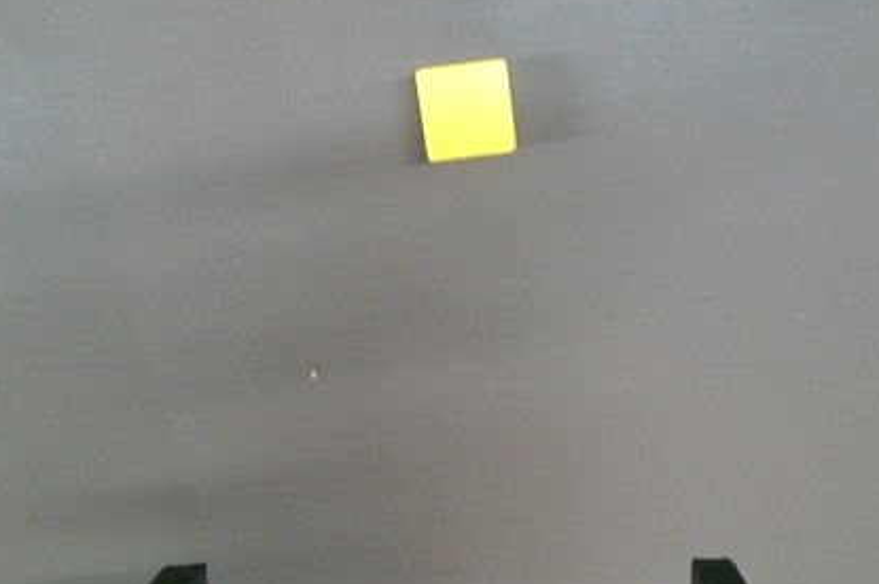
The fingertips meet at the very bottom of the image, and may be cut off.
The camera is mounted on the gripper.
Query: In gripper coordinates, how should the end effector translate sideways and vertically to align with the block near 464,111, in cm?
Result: 0.8 left; 11.7 up
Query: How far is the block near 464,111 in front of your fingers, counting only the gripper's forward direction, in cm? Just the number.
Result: 29.3
